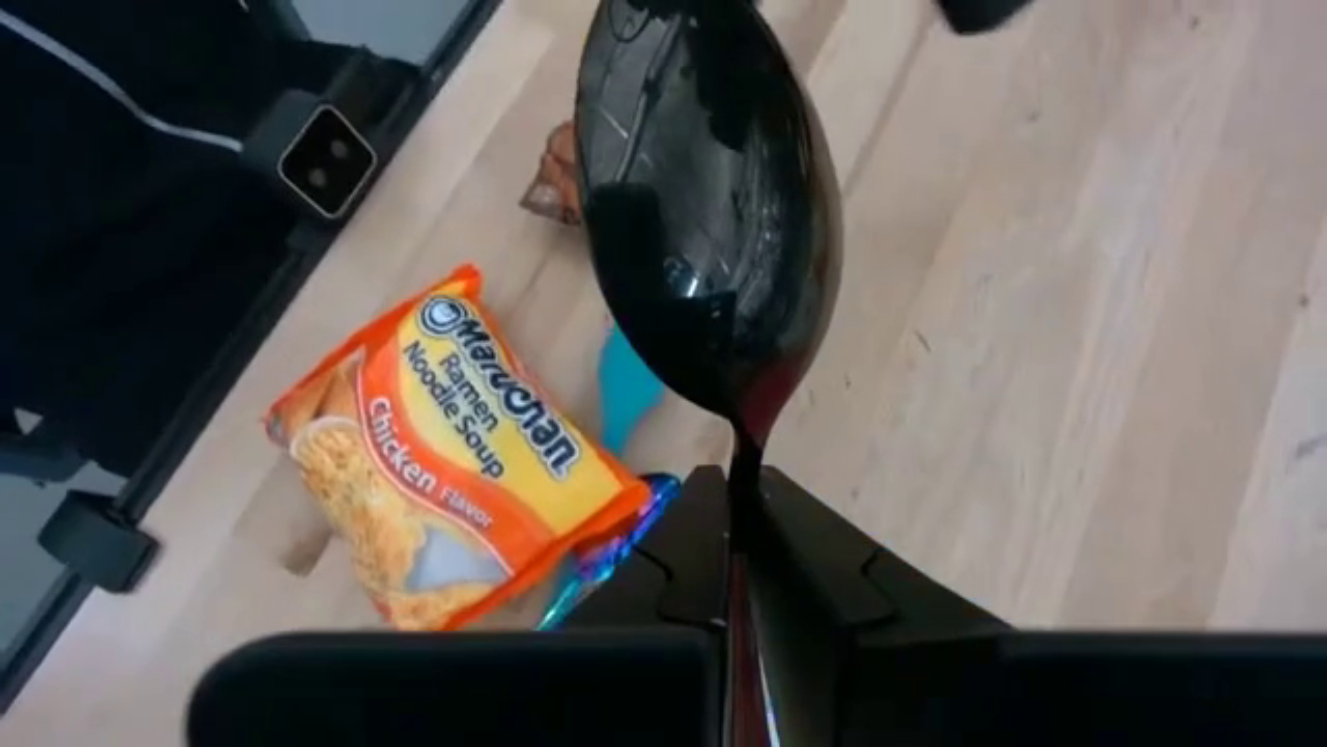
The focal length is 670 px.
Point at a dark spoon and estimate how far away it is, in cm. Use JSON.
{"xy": [701, 154], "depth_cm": 8.2}
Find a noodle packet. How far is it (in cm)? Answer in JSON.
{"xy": [467, 490], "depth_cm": 26.1}
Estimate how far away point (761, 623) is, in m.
0.09
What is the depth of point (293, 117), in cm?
30.9
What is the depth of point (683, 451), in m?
0.29
